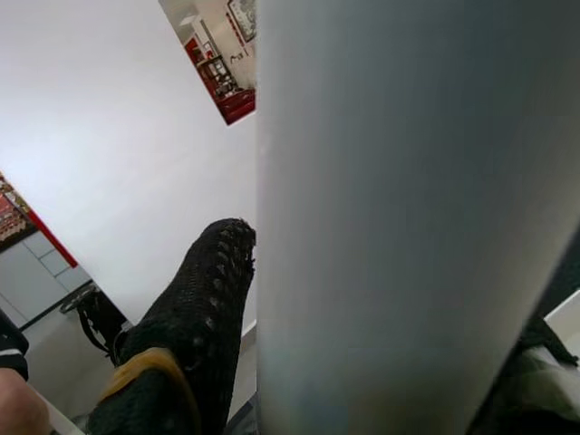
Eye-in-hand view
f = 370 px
what is distance of pixel (443,274) to the camera
Answer:
Maybe 49 mm.
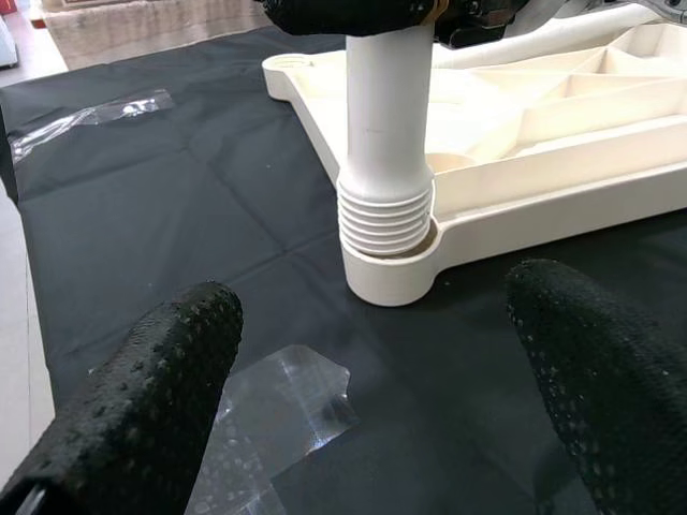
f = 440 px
what is distance of pixel (85,55) to the camera
Answer:
Maybe 1053 mm.
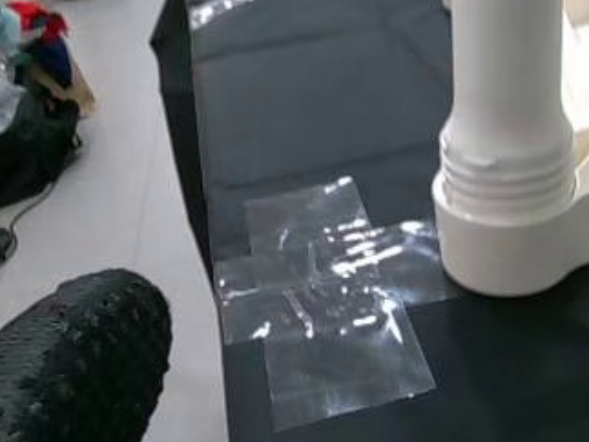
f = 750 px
what is distance of pixel (537,112) to the camera
Answer:
Maybe 241 mm.
